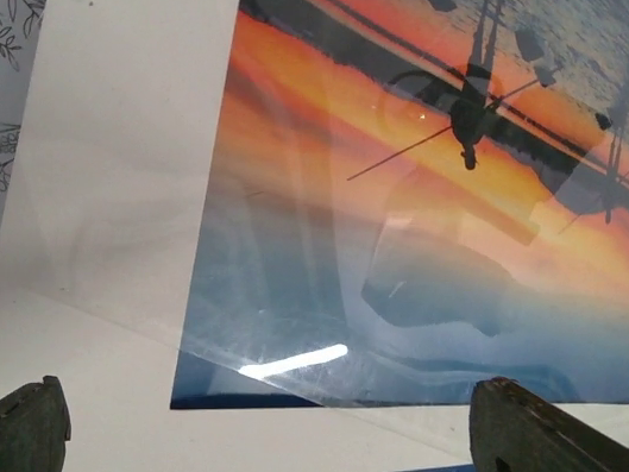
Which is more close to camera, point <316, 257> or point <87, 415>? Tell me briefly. Between point <316, 257> and point <87, 415>, the one more in the foreground is point <87, 415>.
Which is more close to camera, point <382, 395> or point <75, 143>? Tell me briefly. Between point <382, 395> and point <75, 143>, the one more in the foreground is point <75, 143>.
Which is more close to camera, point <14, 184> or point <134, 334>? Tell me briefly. Between point <14, 184> and point <134, 334>, the one more in the foreground is point <14, 184>.
